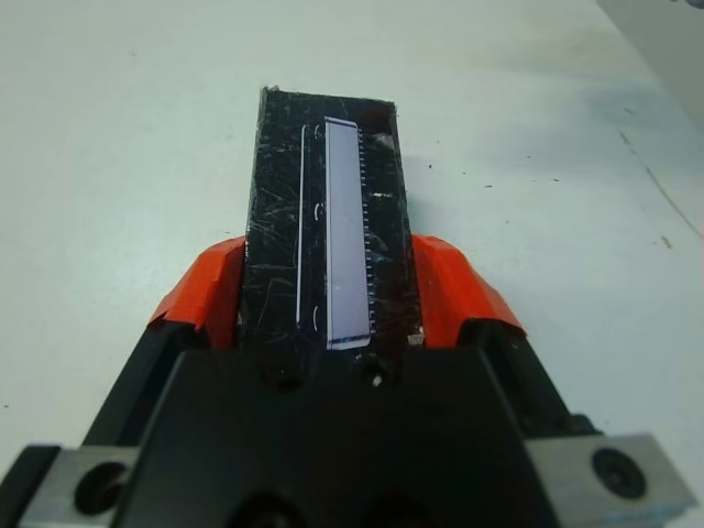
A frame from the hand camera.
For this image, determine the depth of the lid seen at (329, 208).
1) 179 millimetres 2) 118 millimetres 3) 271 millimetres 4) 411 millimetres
2) 118 millimetres
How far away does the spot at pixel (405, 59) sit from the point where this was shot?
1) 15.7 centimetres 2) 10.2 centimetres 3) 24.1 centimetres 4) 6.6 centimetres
3) 24.1 centimetres
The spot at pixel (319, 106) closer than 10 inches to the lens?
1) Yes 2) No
1) Yes
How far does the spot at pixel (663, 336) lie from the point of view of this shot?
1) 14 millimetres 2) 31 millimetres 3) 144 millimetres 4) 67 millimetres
3) 144 millimetres
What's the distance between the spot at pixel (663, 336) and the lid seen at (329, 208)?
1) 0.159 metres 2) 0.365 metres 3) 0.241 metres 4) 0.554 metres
1) 0.159 metres
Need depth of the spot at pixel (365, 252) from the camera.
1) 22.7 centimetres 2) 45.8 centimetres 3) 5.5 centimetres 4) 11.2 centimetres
4) 11.2 centimetres
